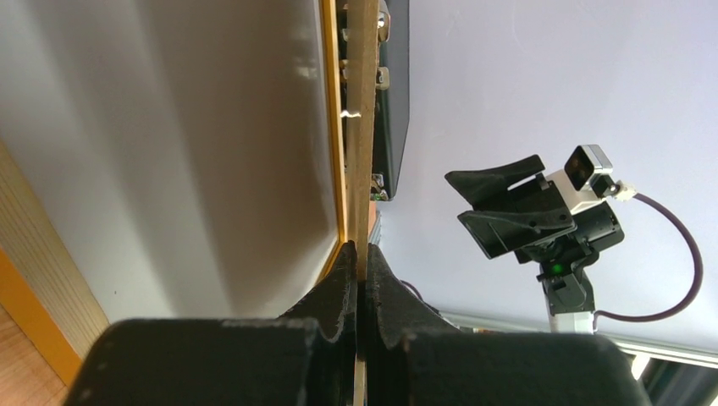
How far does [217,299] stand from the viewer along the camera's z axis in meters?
0.24

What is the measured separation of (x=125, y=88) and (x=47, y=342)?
10.4 centimetres

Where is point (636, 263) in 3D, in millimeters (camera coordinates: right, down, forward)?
(603, 126, 807)

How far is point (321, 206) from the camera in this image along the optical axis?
0.42 meters

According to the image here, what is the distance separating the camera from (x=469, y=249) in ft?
2.92

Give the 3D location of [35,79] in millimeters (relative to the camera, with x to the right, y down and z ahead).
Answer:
(-112, -43, 123)

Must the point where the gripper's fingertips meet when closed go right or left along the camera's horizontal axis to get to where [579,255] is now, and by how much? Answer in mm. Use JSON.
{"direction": "right", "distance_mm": 284}

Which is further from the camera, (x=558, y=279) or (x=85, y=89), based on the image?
(x=558, y=279)

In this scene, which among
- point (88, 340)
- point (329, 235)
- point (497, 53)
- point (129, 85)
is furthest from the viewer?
point (497, 53)

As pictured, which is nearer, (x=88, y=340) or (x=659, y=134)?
(x=88, y=340)

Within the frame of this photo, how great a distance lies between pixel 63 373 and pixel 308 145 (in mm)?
261

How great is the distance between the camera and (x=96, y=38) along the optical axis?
14.2cm

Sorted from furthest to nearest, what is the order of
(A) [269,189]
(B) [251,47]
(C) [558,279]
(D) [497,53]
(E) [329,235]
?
(D) [497,53], (C) [558,279], (E) [329,235], (A) [269,189], (B) [251,47]

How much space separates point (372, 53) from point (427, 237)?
83.0cm

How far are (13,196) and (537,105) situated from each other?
752 mm

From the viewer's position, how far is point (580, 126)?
694mm

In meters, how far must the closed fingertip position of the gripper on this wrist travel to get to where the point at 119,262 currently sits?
0.11

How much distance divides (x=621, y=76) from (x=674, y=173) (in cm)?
22.8

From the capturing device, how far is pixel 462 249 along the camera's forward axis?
893mm

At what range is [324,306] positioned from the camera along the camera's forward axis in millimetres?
83

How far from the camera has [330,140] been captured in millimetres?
419

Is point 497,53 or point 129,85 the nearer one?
point 129,85

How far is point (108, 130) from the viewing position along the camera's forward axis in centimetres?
15.1

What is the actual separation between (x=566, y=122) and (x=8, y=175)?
781 mm

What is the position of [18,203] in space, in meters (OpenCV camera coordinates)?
(-0.105, -0.001, 0.109)

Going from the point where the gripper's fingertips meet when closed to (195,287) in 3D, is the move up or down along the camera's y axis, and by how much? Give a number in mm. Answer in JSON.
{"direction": "down", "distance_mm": 30}

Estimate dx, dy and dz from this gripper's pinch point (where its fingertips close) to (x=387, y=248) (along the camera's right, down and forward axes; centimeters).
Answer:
(5.7, 8.9, 79.5)
